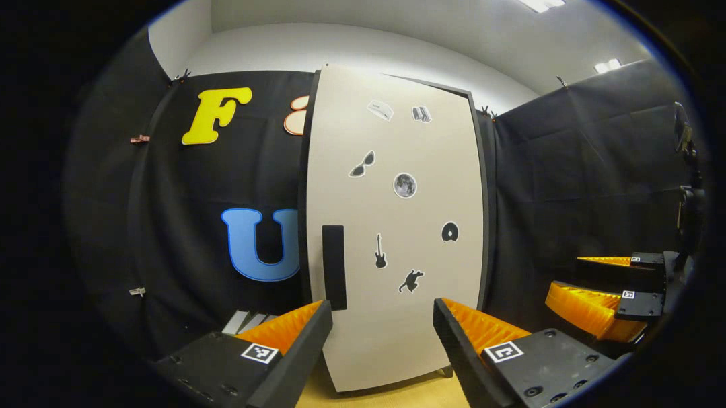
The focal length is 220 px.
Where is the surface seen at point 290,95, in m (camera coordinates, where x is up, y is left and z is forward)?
(0.534, 0.328, 0.791)

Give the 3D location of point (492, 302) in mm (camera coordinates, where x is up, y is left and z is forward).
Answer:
(-656, -731, 951)

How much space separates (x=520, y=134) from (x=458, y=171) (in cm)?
94.9

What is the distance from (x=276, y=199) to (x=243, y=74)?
0.71m

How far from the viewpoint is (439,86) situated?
1.395 ft

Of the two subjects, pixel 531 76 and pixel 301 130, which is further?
pixel 531 76

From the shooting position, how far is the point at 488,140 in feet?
3.64

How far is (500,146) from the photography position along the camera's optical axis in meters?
1.09

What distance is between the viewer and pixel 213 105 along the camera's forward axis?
66.7cm

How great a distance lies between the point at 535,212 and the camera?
0.82m

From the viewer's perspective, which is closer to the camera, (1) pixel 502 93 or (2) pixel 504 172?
(2) pixel 504 172

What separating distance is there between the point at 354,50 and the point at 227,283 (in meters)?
1.69

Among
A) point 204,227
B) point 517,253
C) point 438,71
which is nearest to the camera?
point 204,227

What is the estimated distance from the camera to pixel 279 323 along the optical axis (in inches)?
4.08

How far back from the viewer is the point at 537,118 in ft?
2.54

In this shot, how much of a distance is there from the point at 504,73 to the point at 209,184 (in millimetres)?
3027

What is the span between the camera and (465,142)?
0.41 meters

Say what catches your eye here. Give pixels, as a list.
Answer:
- cabinet door (396, 225)
- black vertical handle (334, 267)
